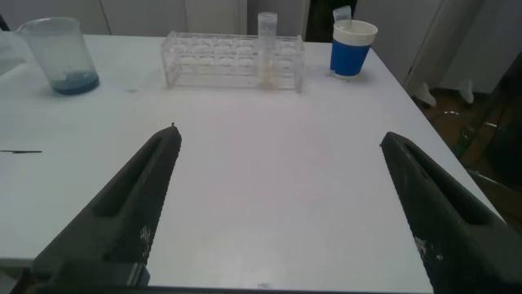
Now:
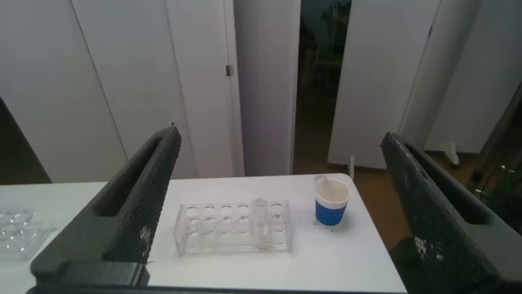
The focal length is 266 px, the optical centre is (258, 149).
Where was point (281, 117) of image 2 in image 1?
[292, 18]
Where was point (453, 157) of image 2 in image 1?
[469, 95]
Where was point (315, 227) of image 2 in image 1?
[328, 78]
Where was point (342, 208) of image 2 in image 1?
[366, 47]
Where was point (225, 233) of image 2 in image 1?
[223, 66]
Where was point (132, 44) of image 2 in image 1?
out of view
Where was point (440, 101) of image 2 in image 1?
[466, 30]
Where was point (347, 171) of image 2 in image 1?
hidden
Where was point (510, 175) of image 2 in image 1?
out of view
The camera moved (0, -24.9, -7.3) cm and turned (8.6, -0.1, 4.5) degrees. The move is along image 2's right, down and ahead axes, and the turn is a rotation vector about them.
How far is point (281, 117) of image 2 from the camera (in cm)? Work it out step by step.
In image 1: (292, 18)
Lens distortion: small
With the camera's turn undone = (292, 18) rotated by (-8.6, 0.1, -4.5) degrees = (282, 62)
Disparity in y = 62 - 117 = -55 px
Pixels from centre = 62 - 149 = -87 px
Depth = (focal length * move down - pixels from centre * move ahead) / disparity = (266 * (-24.9) - (-87) * (-7.3)) / (-55) = (-6623.4 - 635.1) / (-55) = -7258.5 / (-55) = 132.0 cm
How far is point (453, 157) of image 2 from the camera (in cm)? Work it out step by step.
In image 1: (469, 95)
Lens distortion: small
With the camera's turn undone = (469, 95) rotated by (-8.6, 0.1, -4.5) degrees = (462, 120)
Disparity in y = 120 - 157 = -37 px
Pixels from centre = 120 - 149 = -29 px
Depth = (focal length * move down - pixels from centre * move ahead) / disparity = (266 * (-24.9) - (-29) * (-7.3)) / (-37) = (-6623.4 - 211.7) / (-37) = -6835.1 / (-37) = 184.7 cm
